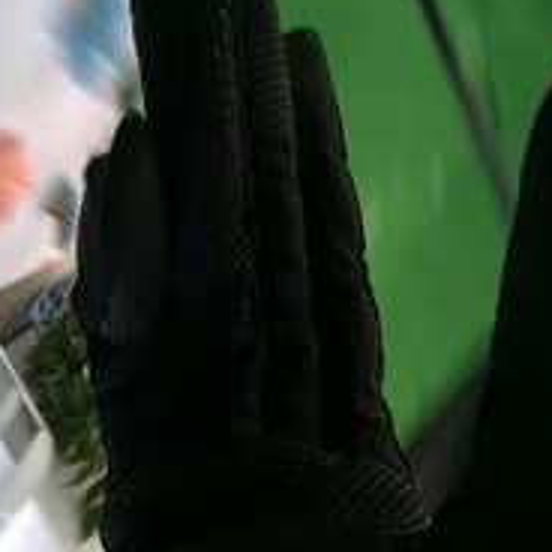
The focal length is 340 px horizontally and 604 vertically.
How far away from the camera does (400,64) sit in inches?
48.05

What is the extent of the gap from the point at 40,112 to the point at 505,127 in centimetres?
149.8

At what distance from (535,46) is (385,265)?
2.364 feet

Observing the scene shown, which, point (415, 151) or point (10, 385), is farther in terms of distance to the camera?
point (10, 385)

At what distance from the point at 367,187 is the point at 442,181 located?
0.922ft

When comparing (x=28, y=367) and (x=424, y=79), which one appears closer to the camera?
(x=424, y=79)

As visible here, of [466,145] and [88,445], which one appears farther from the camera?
[88,445]

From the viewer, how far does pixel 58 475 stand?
2421 millimetres

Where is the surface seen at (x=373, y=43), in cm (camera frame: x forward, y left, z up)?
(120.5, -34.2, 46.1)

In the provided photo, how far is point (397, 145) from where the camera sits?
123.8 cm

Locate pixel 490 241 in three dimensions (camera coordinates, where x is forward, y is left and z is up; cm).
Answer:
(129.4, -79.5, 7.3)

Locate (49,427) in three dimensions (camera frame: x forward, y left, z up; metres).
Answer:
(2.361, 1.644, -0.619)

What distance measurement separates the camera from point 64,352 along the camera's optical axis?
2430 mm

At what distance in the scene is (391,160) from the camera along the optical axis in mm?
1239

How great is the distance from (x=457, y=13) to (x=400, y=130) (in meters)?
0.316

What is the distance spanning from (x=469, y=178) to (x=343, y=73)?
20.44 inches

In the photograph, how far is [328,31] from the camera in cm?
118.5

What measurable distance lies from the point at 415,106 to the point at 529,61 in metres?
0.455

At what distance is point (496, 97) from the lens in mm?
1285

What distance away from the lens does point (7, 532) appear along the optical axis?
7.317 ft

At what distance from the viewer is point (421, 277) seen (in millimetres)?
1280
